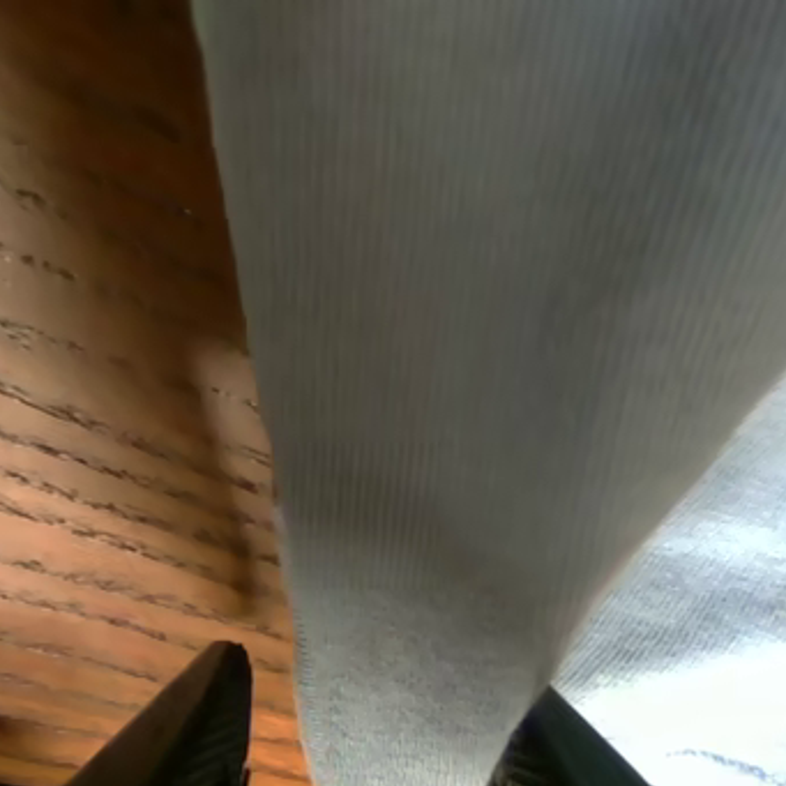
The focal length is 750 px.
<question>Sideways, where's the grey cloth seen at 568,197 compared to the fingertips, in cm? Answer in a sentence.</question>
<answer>The TCP must translate sideways to align with the grey cloth seen at 568,197, by 1.8 centimetres right.</answer>
